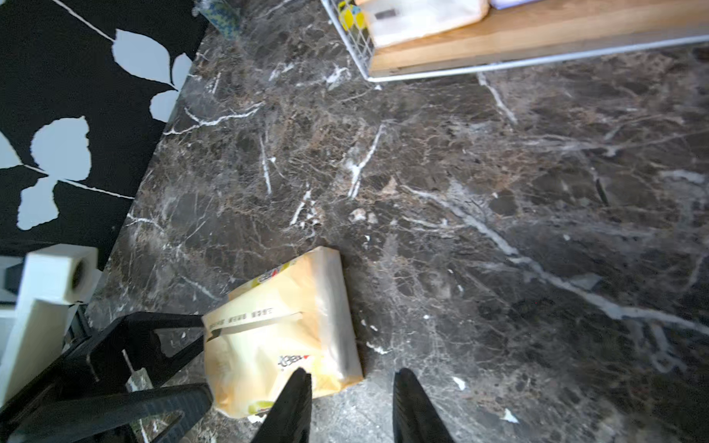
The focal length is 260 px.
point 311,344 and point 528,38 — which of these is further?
point 528,38

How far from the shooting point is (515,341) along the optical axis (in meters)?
0.155

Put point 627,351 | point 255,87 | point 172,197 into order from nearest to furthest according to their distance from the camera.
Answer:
point 627,351, point 255,87, point 172,197

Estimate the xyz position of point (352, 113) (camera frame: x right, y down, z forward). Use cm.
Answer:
(-0.3, -10.3, 26.8)

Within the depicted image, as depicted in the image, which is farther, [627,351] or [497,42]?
[497,42]

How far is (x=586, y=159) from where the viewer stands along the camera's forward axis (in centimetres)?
16.3

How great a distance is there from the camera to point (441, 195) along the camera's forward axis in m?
0.201

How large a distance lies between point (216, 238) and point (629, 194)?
376 millimetres

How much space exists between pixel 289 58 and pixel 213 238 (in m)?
0.243

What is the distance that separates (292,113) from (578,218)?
28.7 centimetres

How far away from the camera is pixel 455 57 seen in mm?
211

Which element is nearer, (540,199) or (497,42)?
(540,199)

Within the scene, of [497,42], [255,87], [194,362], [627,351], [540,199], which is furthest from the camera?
[255,87]

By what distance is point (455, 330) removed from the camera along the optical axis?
0.563ft

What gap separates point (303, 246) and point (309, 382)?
0.569 ft

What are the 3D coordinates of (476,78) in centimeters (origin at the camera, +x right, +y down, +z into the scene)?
(9.6, -10.5, 21.1)

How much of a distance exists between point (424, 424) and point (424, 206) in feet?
0.514

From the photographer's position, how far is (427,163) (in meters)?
0.213

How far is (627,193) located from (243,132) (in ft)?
1.263

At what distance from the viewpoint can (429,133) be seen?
219 millimetres

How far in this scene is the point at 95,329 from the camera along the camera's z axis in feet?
1.421

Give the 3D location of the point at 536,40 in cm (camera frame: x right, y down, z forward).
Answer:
(12.3, -11.5, 18.3)

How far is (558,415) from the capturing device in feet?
0.453
